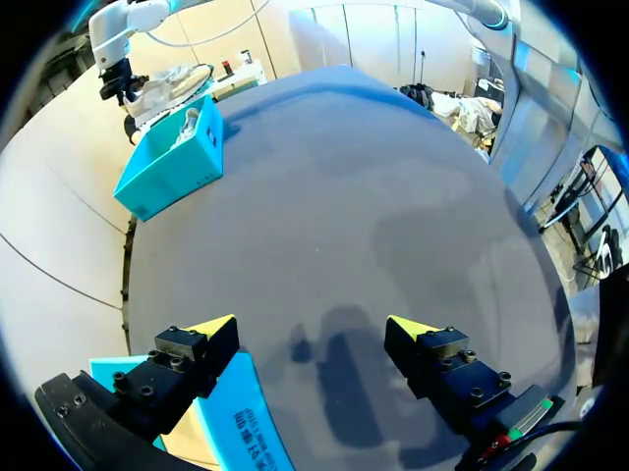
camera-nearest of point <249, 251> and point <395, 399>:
point <395, 399>
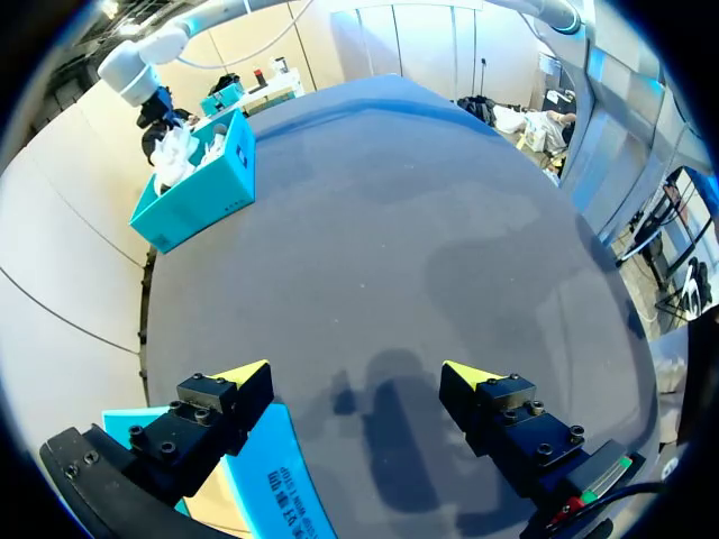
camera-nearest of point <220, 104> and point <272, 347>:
point <272, 347>
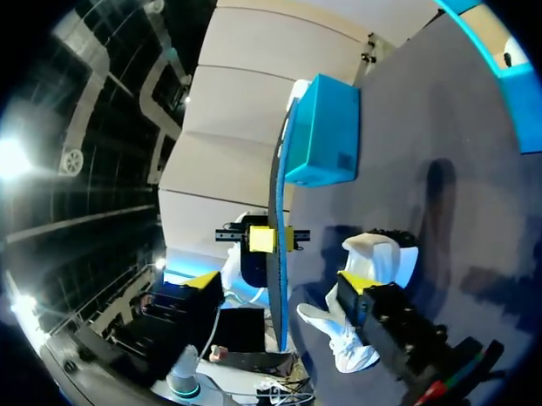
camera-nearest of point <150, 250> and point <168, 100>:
point <168, 100>
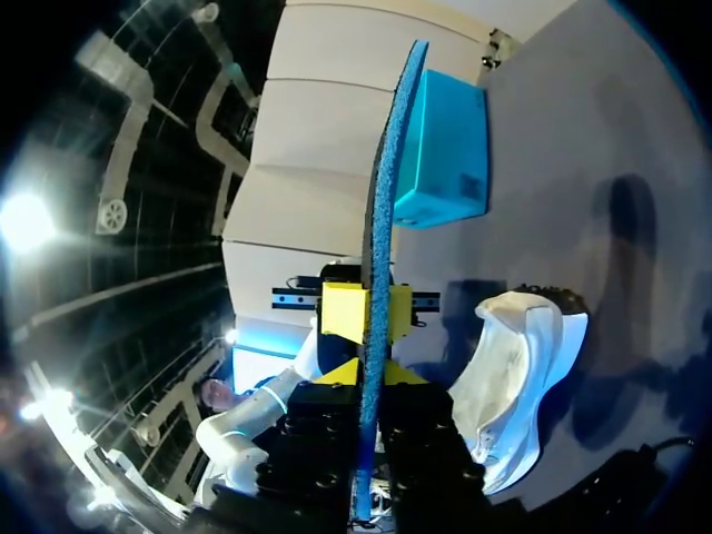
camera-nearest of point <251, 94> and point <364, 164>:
point <364, 164>
